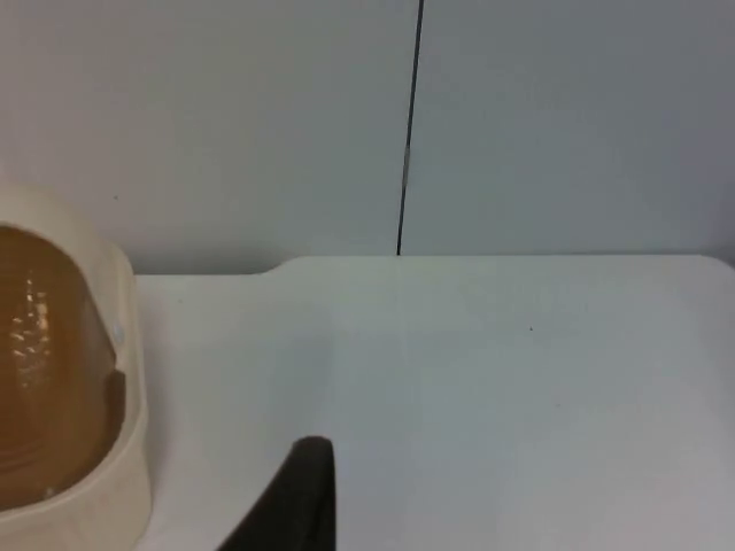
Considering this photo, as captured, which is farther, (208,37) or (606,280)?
(606,280)

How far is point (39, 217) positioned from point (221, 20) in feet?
0.794

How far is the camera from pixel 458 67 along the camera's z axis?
2.033 feet

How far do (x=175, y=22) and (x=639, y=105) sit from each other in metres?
0.420

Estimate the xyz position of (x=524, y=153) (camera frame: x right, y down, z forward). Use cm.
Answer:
(15.5, -14.0, 69.0)

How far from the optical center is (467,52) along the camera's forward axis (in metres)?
0.609

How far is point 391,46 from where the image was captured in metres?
0.602

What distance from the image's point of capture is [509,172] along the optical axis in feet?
2.316

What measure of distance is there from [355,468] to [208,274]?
0.282m

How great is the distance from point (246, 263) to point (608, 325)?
0.391m

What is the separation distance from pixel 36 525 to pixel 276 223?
1.285 feet

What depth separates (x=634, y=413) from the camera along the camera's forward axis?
63.9cm

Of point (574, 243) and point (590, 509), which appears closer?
point (590, 509)

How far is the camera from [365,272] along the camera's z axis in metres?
0.759

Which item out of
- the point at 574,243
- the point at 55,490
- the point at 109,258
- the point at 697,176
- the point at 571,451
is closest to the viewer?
the point at 55,490

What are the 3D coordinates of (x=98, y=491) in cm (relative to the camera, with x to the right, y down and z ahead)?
(-16.6, 12.2, 43.7)

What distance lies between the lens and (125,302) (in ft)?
1.726

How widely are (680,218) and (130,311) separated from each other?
576 millimetres

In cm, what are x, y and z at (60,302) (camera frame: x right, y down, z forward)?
(-18.4, 0.4, 42.4)

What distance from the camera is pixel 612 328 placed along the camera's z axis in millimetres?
712

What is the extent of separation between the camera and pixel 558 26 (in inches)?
23.54

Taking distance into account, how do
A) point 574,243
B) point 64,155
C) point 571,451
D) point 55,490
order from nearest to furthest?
point 55,490, point 571,451, point 64,155, point 574,243

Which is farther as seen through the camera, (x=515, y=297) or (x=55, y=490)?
(x=515, y=297)
